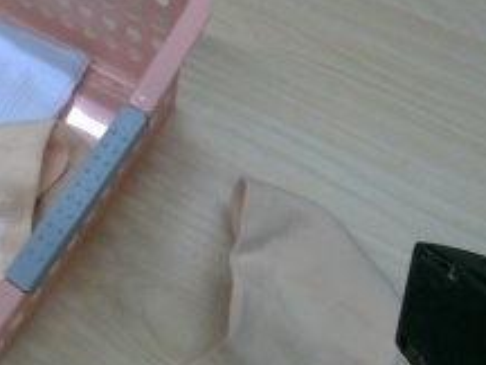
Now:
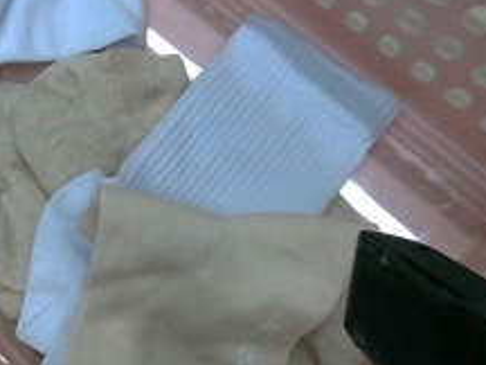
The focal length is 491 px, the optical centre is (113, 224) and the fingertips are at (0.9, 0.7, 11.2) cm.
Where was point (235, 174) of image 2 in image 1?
out of view
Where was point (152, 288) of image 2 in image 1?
out of view
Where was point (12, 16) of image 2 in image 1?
out of view
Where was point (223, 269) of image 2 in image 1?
out of view
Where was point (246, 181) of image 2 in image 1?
out of view
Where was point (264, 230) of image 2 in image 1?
out of view
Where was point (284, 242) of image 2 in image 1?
out of view
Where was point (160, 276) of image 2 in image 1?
out of view
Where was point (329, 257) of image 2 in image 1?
[27, 143]
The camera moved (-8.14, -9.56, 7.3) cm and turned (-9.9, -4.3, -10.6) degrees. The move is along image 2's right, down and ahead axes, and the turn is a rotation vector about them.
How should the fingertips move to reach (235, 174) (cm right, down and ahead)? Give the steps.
Match in image 1: out of view, so can't triangulate
Depth by eye ~ 18.3 cm
Right of the camera = (x - centre x) * depth / focal length = (235 - 113) * 18.3 / 491 = 4.5 cm
Down from the camera = (y - centre y) * depth / focal length = (174 - 224) * 18.3 / 491 = -1.9 cm
From the fingertips = (right, down, depth) - fingertips = (4.5, -1.9, 18.3) - (0.9, 0.7, 11.2) = (3.6, -2.6, 7.1) cm
Would closing now pinch that exact spot? no
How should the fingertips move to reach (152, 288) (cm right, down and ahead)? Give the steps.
Match in image 1: out of view, so can't triangulate
Depth by eye ~ 15.5 cm
Right of the camera = (x - centre x) * depth / focal length = (152 - 113) * 15.5 / 491 = 1.2 cm
Down from the camera = (y - centre y) * depth / focal length = (288 - 224) * 15.5 / 491 = 2.0 cm
From the fingertips = (right, down, depth) - fingertips = (1.2, 2.0, 15.5) - (0.9, 0.7, 11.2) = (0.3, 1.3, 4.3) cm
Would closing now pinch that exact spot? no
